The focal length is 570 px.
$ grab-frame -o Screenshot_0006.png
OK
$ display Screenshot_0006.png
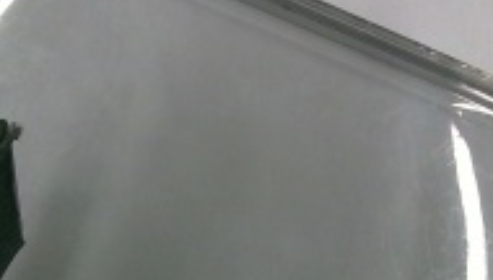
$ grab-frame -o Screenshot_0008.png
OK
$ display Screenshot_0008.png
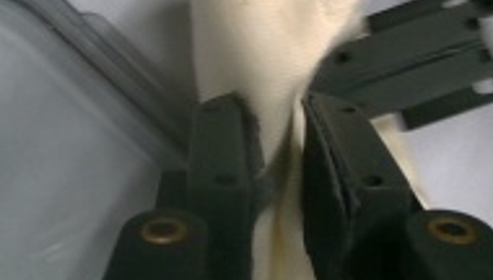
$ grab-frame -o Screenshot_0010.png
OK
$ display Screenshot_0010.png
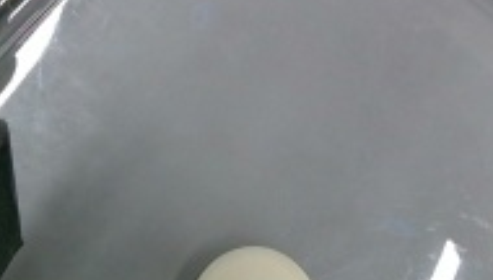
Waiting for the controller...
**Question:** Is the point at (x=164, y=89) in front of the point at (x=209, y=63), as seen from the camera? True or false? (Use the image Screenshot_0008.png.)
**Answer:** false

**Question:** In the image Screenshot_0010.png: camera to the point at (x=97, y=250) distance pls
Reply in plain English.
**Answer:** By my estimate, the point at (x=97, y=250) is 13.6 cm from the camera.

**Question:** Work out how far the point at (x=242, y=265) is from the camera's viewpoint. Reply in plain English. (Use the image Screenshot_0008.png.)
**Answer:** Looking through the camera, the point at (x=242, y=265) is about 7.4 cm away.

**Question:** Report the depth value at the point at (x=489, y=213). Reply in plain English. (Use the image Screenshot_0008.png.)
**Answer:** The camera depth at the point at (x=489, y=213) is 21.2 cm.

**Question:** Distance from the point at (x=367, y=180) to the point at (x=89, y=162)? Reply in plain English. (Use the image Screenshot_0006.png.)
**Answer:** The real-world distance between the point at (x=89, y=162) and the point at (x=367, y=180) is approximately 7.6 cm.

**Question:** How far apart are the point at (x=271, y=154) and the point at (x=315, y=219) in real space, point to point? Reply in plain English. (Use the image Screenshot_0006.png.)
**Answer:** A straight line from the point at (x=271, y=154) to the point at (x=315, y=219) would be 2.1 cm long.

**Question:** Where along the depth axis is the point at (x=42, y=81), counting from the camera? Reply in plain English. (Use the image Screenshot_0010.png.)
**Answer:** The camera is separated from the point at (x=42, y=81) by 14.0 cm.

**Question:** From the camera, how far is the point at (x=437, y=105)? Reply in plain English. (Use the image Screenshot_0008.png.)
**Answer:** In camera coordinates, the point at (x=437, y=105) has a depth of 11.6 cm.

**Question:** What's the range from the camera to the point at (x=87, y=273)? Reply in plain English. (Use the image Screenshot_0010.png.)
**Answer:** From where the picture was taken, the point at (x=87, y=273) is about 13.4 cm away.

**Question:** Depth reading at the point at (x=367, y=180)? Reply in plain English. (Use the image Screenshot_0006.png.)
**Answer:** The point at (x=367, y=180) has a depth from the camera of 16.1 cm.

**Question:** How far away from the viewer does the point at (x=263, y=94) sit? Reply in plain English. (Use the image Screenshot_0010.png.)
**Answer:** In camera coordinates, the point at (x=263, y=94) has a depth of 16.2 cm.

